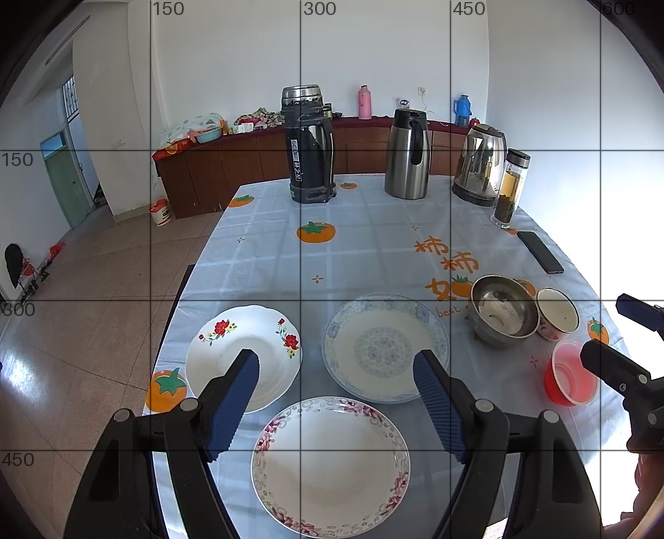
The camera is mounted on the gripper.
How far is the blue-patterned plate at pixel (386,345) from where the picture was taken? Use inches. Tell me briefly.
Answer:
14.0 inches from the camera.
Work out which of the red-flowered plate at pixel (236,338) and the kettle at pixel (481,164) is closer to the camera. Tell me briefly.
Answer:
Looks like the red-flowered plate.
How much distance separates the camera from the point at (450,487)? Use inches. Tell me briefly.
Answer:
Approximately 8.2 inches.
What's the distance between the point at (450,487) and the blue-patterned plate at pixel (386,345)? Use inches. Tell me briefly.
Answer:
~8.8 inches
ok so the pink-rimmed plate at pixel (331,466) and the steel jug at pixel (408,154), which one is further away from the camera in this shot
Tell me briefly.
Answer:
I'd go with the steel jug.
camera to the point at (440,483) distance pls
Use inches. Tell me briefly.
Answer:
Close to 8.4 inches.
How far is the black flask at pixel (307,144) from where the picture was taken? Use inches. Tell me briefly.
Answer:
Depth: 22.4 inches.
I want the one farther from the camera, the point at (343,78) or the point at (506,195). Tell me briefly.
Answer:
Farther: the point at (343,78)
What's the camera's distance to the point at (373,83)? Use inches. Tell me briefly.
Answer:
Maybe 76.0 inches.
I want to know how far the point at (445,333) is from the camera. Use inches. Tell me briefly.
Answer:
About 13.1 inches.
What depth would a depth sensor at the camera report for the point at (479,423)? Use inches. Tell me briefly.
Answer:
Somewhere near 2.7 inches.
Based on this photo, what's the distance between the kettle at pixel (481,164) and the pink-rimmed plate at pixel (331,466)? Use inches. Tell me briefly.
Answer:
Roughly 31.9 inches.
